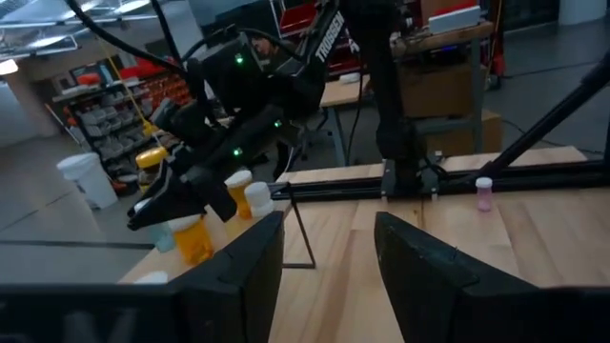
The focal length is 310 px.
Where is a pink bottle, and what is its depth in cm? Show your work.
Position in the image: (483, 181)
Edges: (484, 177), (484, 211)
Size in pixels = 211 − 177 = 34 px
Real size ≈ 6.7 cm
Depth = focal length × real size ÷ size in pixels = 310 × 6.7 ÷ 34 = 61.1 cm
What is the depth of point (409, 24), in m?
2.390
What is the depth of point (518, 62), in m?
4.679
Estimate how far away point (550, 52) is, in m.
4.713
